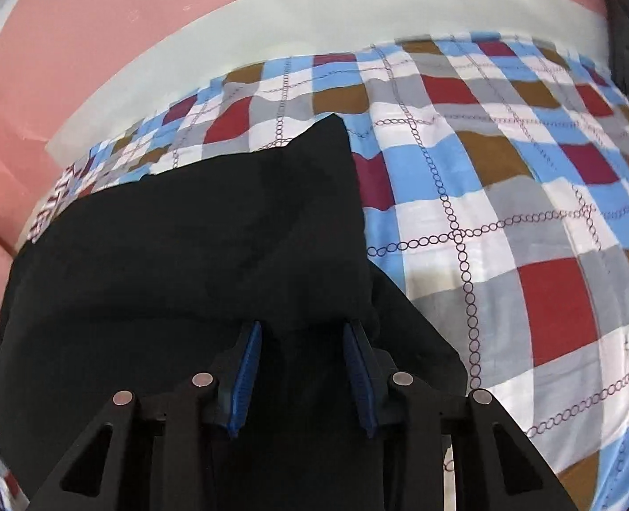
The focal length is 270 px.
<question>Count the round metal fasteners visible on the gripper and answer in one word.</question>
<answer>Four</answer>
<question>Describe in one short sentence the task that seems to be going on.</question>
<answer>A black cloth is apparently being folded or handled on a bed.</answer>
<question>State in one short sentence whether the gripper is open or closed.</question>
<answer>The gripper is open.</answer>
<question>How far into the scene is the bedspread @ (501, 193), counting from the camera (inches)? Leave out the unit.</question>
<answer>7.4</answer>
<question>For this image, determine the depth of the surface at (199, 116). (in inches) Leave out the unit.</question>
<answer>14.8</answer>
